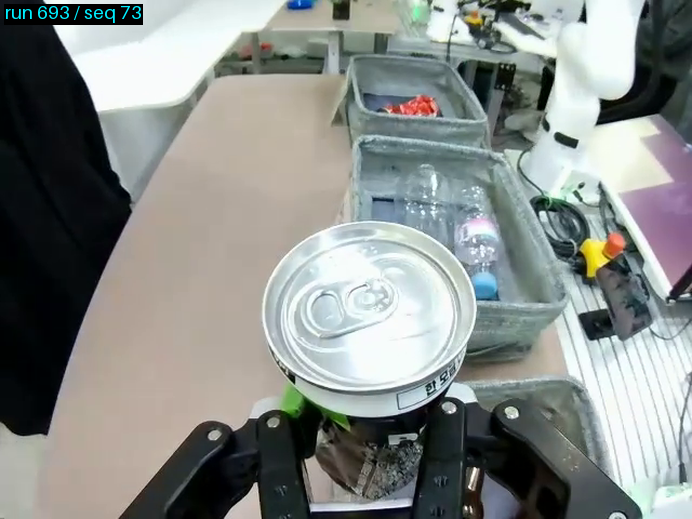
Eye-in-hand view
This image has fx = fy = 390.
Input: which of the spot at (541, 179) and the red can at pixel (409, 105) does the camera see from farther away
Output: spot at (541, 179)
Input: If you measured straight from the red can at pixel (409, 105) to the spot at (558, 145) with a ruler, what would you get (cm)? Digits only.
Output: 34.2
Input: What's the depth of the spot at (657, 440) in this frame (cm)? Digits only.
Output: 45.0
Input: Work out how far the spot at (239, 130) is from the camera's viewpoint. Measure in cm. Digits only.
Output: 69.3
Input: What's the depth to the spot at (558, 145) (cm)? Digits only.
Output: 72.8
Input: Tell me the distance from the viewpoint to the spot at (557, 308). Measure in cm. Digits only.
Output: 33.8
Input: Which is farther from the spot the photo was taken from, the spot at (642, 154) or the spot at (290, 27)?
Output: spot at (290, 27)
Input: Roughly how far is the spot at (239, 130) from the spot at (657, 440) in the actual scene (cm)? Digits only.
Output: 93.2
